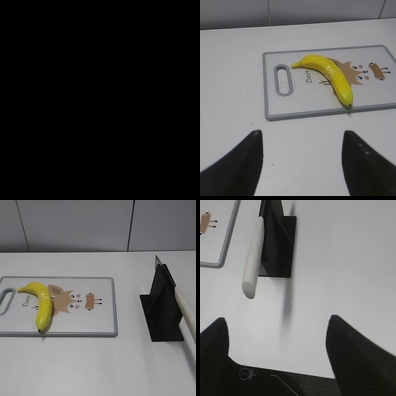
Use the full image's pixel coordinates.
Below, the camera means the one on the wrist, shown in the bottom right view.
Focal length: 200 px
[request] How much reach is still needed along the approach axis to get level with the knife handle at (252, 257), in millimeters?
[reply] 188mm or so.
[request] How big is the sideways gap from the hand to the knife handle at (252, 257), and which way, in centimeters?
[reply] Estimate: 3cm to the left.
